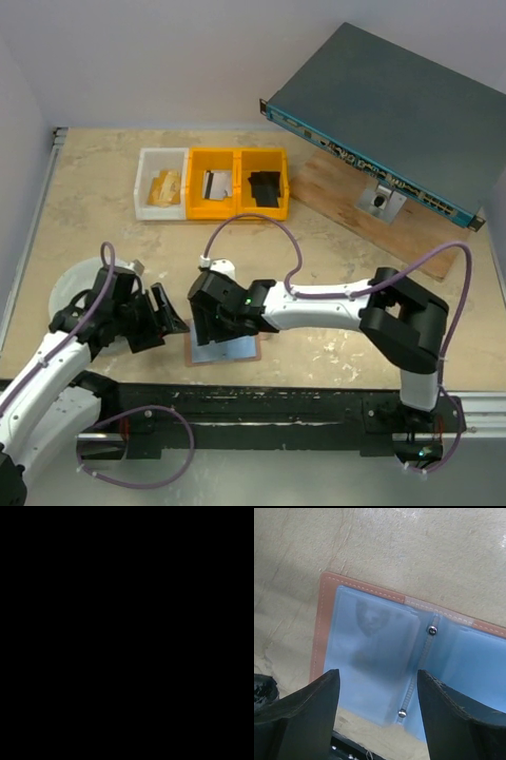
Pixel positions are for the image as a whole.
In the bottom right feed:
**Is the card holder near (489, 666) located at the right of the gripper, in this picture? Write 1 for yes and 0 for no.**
1

